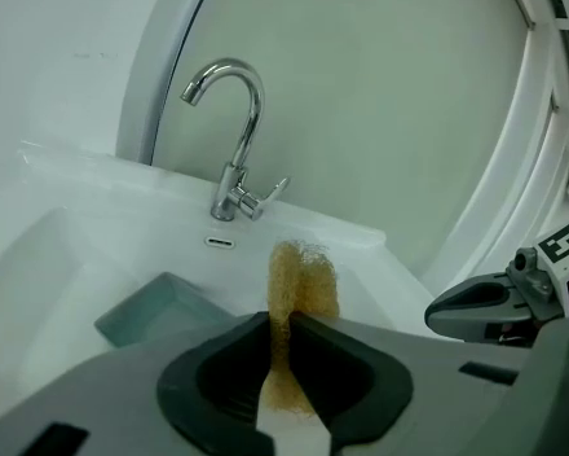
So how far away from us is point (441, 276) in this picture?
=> 1153 mm.
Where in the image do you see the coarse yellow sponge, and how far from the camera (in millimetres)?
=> (301, 280), 112 mm
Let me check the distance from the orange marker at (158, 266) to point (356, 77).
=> Not visible.
